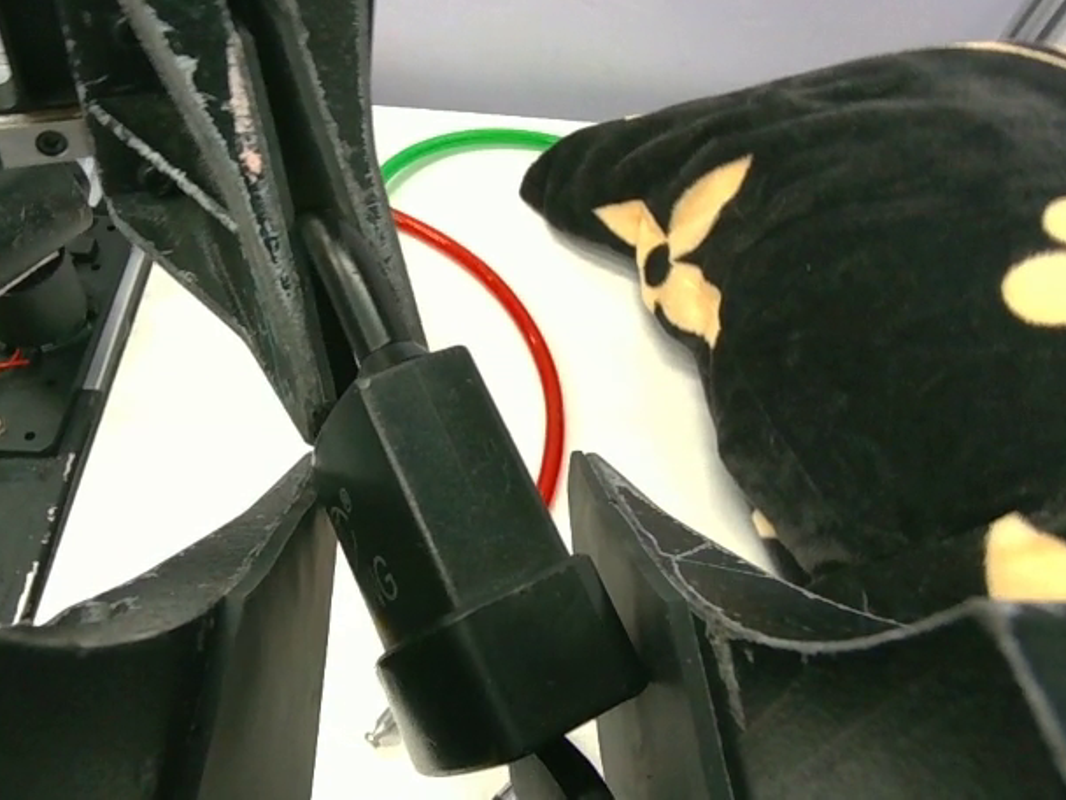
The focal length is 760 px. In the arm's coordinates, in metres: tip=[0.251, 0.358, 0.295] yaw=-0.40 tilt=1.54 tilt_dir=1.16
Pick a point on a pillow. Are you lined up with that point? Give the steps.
Pillow: at (912, 221)
Going straight down, the gripper lands at: (394, 759)
Gap right in the picture ≈ 0.246 m
Gap up in the picture ≈ 0.224 m
Picture right, in the arm's axes = (cos(yaw), sin(yaw)) = (cos(-0.40), sin(-0.40)) = (0.921, -0.389)
Picture up, in the arm's axes = (-sin(yaw), cos(yaw)) = (0.389, 0.921)
Move = gap right * picture right + gap up * picture up = 0.246 * (0.921, -0.389) + 0.224 * (0.389, 0.921) = (0.314, 0.111) m
Goal = tip + move = (0.251, 0.358) + (0.314, 0.111) = (0.565, 0.469) m
Length of the move = sqrt(0.314^2 + 0.111^2) = 0.333 m
Lined up (within 0.02 m)? 0.333 >= 0.02, so no
